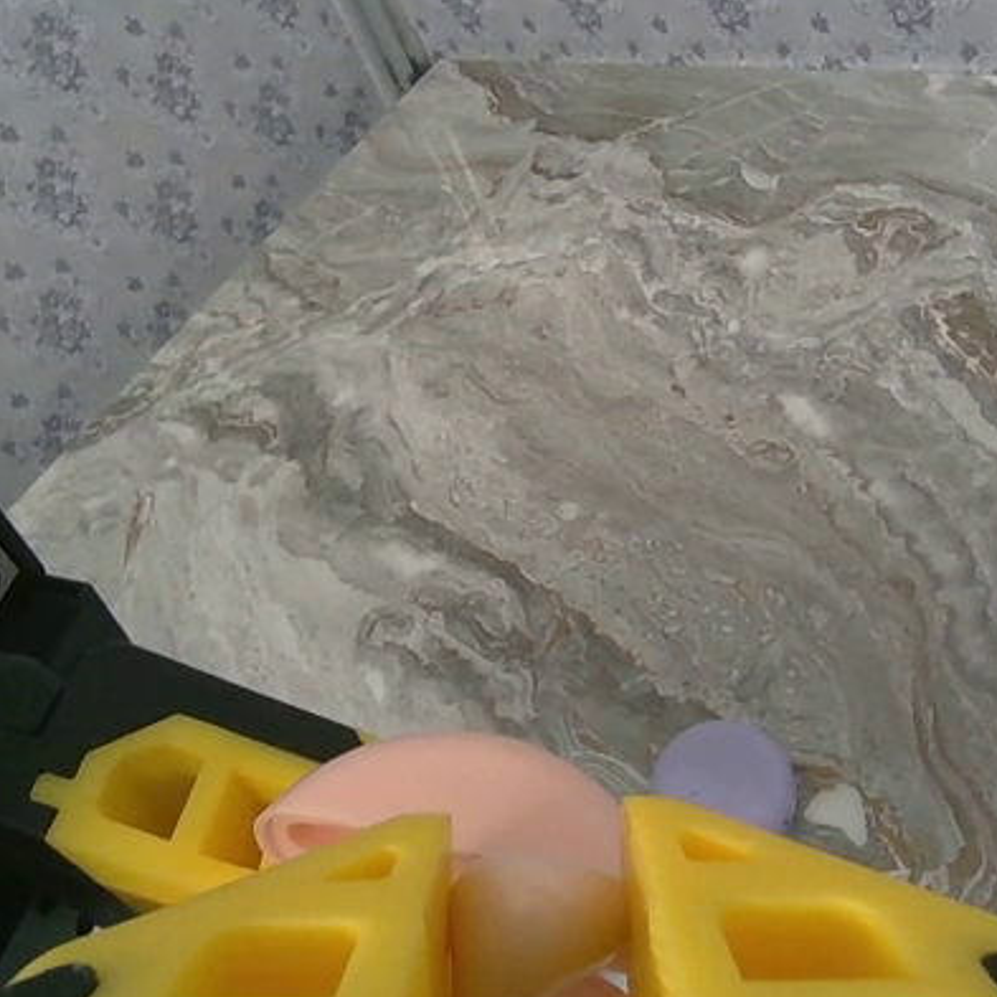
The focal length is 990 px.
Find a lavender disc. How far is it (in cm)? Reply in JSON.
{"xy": [726, 772], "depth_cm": 33.6}
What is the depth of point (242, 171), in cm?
76.6
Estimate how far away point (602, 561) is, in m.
0.43
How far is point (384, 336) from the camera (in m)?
0.59
